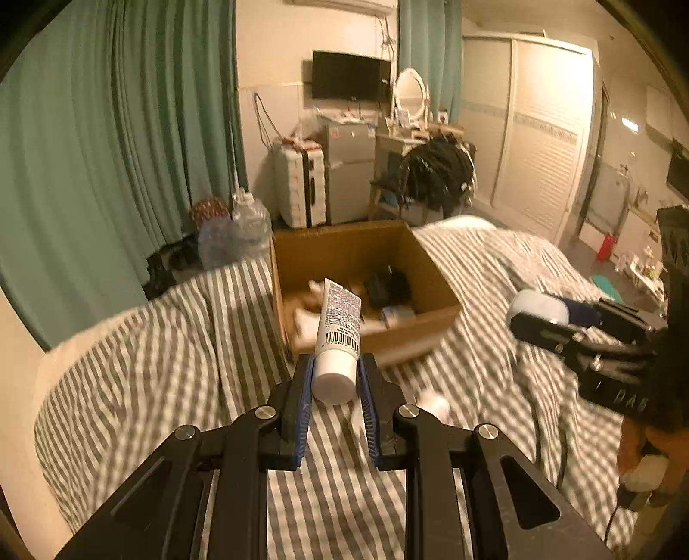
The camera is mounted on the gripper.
Q: Find a white tube and give the pixel. It may not be in the frame, in which case answer "can't see it".
A: x=337, y=336
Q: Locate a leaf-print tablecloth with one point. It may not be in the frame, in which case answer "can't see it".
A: can't see it
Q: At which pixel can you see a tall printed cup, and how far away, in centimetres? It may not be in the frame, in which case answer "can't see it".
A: can't see it
Q: is there a grey-and-white checked cover here
A: Yes
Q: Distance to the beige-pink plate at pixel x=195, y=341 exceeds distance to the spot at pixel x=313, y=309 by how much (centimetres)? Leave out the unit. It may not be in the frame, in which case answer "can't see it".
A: can't see it
Q: Locate the suitcase with one point. It may not be in the frame, in which case answer "can't see it".
A: x=297, y=187
